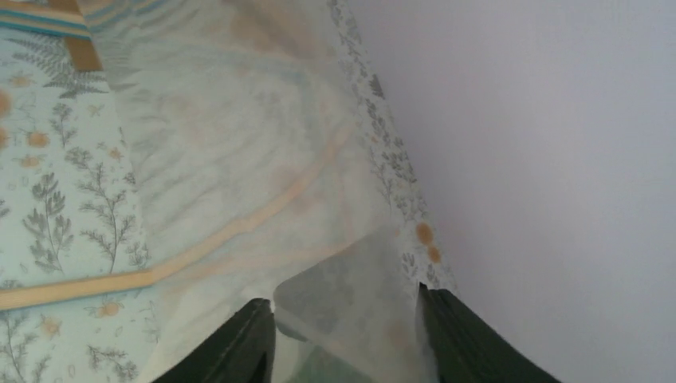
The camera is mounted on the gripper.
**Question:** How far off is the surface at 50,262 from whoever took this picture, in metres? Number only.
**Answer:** 0.336

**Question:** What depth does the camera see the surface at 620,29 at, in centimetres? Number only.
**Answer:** 38.0

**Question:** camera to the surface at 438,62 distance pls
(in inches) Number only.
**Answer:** 22.9

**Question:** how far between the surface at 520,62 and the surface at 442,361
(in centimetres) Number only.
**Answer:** 50.5

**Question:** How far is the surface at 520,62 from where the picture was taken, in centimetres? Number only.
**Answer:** 47.1

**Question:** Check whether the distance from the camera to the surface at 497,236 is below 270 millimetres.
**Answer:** Nope.

